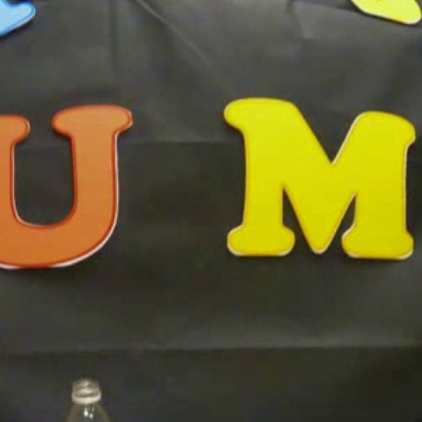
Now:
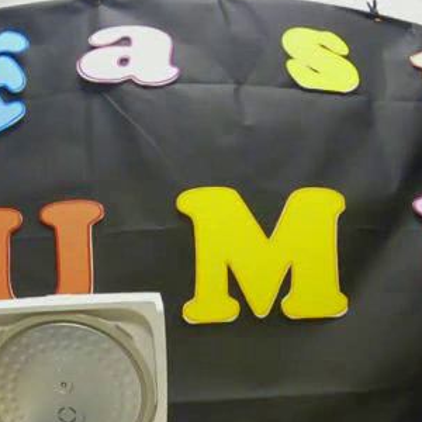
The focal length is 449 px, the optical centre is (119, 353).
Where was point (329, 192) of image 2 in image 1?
[398, 119]
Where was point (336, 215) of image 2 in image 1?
[406, 145]
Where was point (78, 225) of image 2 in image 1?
[99, 134]
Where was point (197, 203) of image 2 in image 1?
[249, 115]
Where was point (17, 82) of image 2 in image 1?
out of view
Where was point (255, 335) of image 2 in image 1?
[310, 273]
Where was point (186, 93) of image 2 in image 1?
[231, 1]
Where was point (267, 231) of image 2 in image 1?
[330, 154]
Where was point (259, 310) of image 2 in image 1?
[317, 244]
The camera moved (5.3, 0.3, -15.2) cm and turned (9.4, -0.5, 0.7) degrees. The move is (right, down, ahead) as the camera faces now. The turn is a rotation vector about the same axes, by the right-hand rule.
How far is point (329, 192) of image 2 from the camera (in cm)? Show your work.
Match in image 1: (398, 119)
Lens distortion: too large to triangulate
Estimated depth ≈ 77.1 cm
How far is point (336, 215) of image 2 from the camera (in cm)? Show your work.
Match in image 1: (406, 145)
Lens distortion: too large to triangulate
Estimated depth ≈ 77.6 cm
